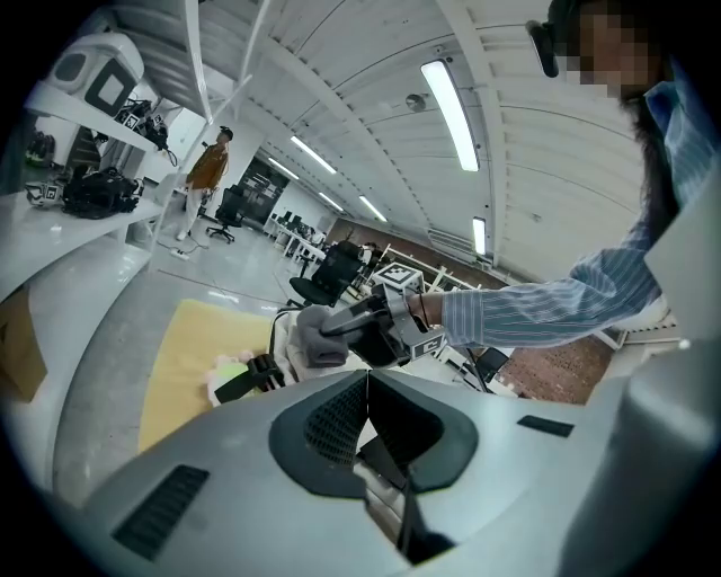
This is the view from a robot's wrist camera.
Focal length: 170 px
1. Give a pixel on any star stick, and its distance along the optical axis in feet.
I can't see the star stick here.
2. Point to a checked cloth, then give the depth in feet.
I can't see the checked cloth here.
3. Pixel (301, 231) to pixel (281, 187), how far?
~5.6 feet
